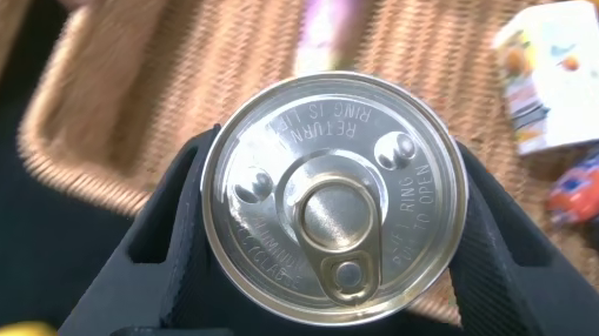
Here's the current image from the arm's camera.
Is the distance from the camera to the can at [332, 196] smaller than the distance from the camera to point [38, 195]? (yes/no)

Yes

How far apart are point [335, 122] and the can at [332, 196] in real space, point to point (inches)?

Approx. 0.8 inches

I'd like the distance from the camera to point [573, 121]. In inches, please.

Approx. 8.0 inches

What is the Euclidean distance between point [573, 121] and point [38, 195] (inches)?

Approx. 12.5 inches

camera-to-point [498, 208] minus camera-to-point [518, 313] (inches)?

Approx. 1.0 inches

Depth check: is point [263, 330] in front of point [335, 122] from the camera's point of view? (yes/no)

No

